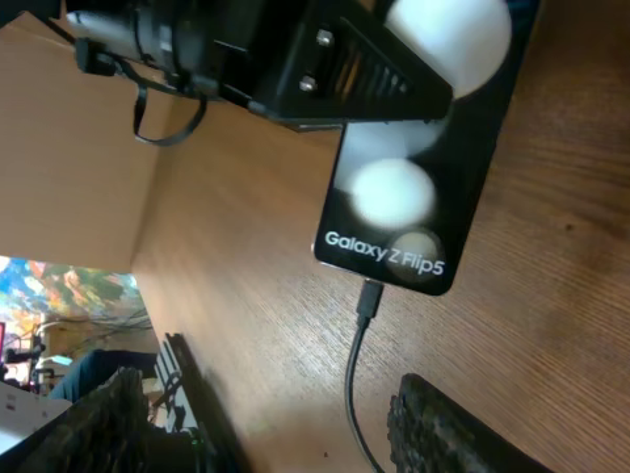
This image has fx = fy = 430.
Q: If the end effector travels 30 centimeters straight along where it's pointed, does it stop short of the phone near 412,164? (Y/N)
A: N
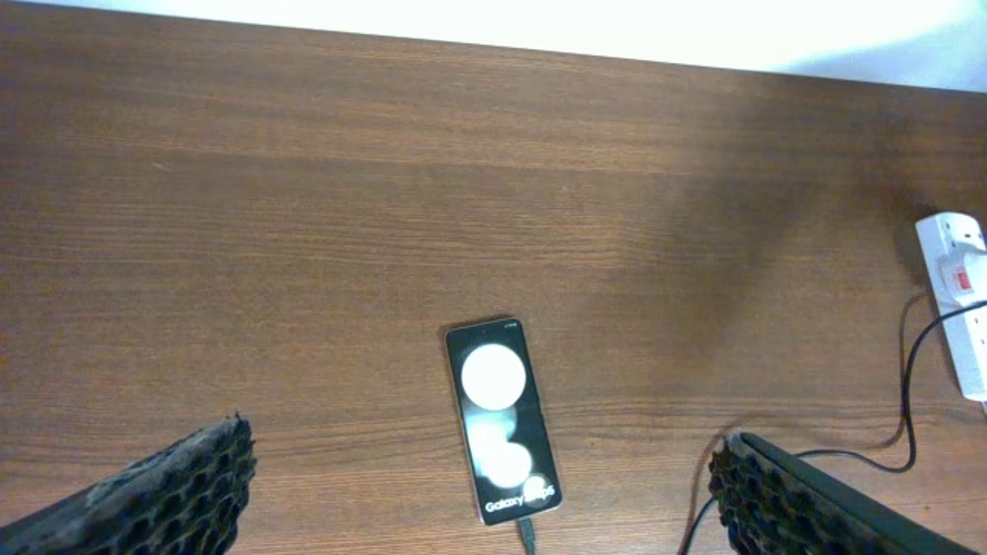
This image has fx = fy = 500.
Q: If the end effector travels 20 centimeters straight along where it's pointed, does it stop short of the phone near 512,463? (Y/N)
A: Y
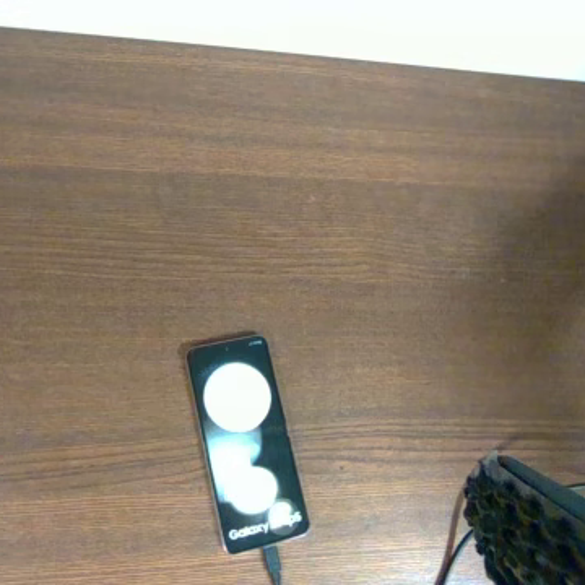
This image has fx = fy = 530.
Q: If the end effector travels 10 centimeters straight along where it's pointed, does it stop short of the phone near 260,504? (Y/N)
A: Y
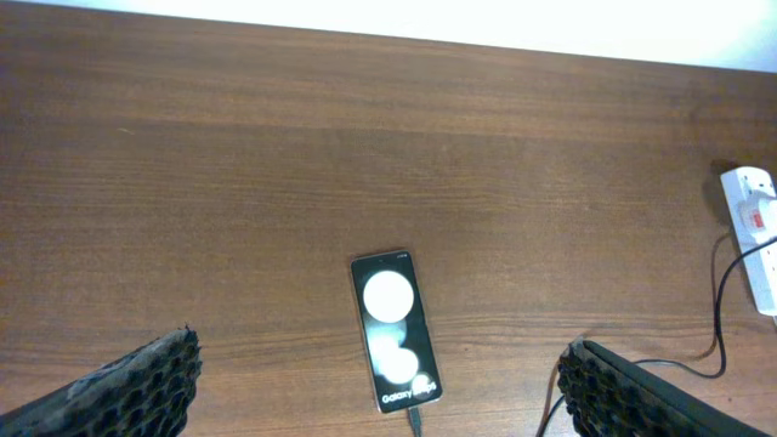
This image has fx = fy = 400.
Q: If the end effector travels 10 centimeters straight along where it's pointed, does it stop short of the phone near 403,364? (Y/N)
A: Y
